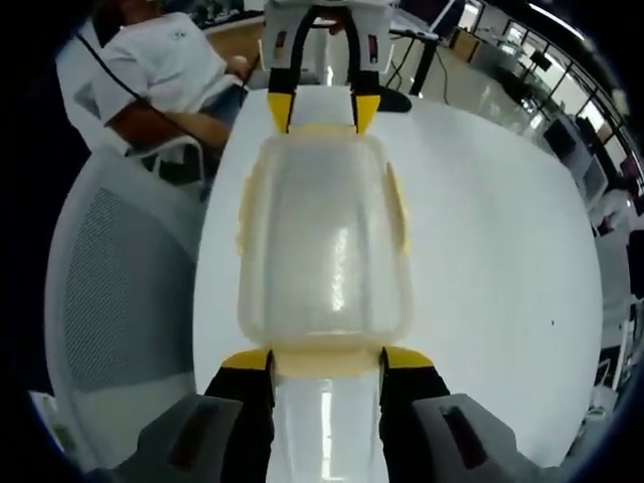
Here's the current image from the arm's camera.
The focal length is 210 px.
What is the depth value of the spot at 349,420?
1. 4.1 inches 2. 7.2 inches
2.
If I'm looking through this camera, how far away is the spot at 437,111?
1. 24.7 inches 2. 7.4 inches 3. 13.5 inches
3.
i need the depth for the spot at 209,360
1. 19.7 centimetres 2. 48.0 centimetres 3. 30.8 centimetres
1.
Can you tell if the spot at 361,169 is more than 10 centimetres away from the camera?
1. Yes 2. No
1.
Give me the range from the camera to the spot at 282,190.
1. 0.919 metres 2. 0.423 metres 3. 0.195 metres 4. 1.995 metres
3.
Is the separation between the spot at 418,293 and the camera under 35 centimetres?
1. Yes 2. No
1.
